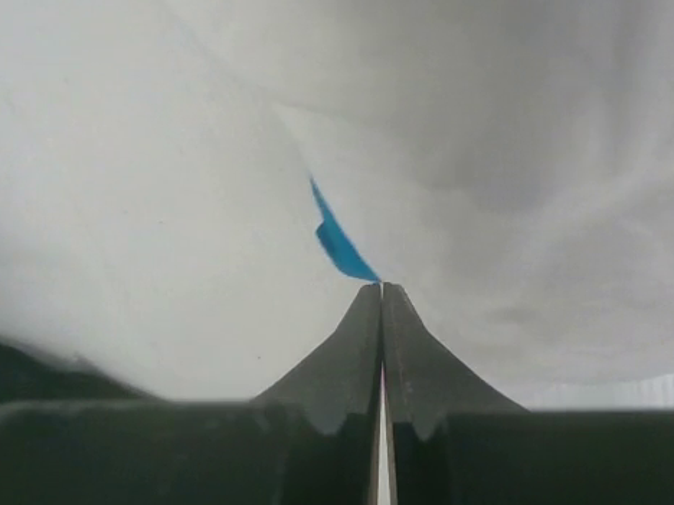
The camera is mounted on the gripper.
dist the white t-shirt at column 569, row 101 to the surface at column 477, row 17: 4 cm
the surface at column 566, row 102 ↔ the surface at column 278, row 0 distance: 12 cm
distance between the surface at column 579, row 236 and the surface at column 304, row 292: 14 cm
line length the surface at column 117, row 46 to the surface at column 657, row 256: 25 cm
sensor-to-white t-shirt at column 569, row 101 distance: 19 cm
